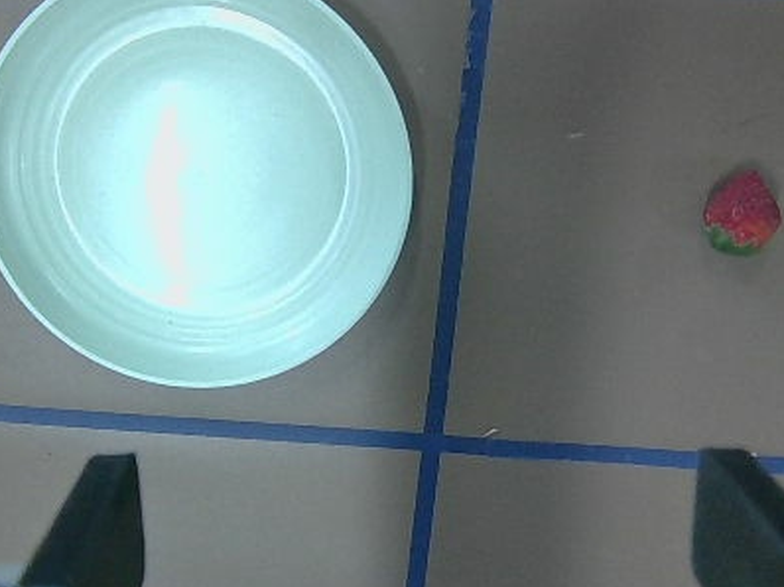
wrist camera: gripper needs up or down to point at the plate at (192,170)?
A) up B) down
A
Estimate the left/right move needed to align the gripper with the plate.
A) 92 mm left B) 92 mm right
A
Forward gap along the gripper's axis between gripper tips and the plate?
A) 1125 mm B) 559 mm C) 277 mm D) 2267 mm
C
